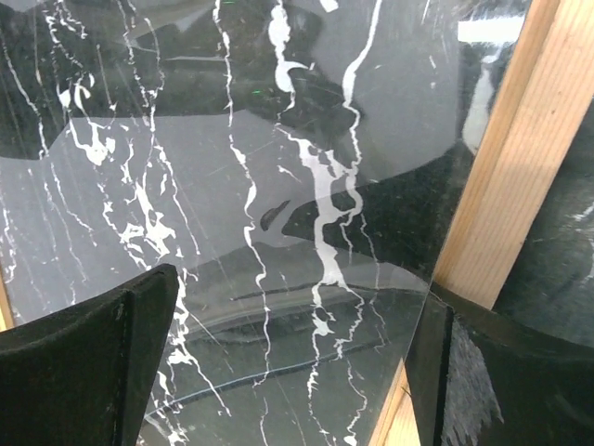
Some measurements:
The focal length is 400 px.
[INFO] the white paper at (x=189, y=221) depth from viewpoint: not found
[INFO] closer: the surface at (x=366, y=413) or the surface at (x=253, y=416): the surface at (x=366, y=413)
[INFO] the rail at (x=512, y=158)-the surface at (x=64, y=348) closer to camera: the surface at (x=64, y=348)
